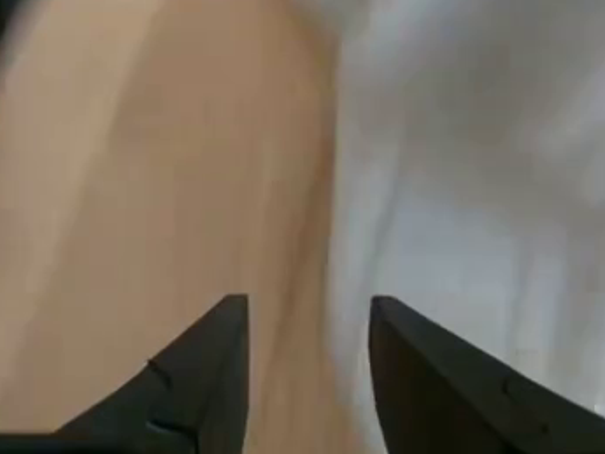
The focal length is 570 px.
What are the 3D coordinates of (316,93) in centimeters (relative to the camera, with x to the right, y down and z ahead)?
(0.4, -4.3, 18.5)

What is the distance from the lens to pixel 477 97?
0.186m

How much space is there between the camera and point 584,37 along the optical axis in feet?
0.645

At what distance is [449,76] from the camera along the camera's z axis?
189 mm

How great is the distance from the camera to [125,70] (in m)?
0.185

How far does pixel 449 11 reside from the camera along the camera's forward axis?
0.199 meters

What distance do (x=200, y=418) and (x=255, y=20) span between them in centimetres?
16.3

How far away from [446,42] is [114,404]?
0.169 meters

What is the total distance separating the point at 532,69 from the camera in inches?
7.53

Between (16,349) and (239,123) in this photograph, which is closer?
(16,349)

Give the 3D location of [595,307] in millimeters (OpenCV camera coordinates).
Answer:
(79, 22, 162)

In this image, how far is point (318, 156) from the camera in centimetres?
17.6

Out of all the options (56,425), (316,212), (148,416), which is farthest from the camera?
(316,212)

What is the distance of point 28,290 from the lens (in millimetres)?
155

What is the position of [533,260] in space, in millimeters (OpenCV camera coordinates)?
(65, 9, 166)

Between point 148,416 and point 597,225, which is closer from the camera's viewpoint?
point 148,416

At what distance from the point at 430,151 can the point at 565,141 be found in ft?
0.139

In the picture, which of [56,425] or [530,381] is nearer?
[530,381]

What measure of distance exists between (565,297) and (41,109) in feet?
0.550

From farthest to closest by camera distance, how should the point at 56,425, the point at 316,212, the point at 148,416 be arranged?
the point at 316,212 > the point at 56,425 > the point at 148,416

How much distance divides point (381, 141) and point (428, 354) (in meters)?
0.108

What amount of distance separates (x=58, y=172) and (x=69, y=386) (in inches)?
2.55

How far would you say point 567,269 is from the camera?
0.543 ft
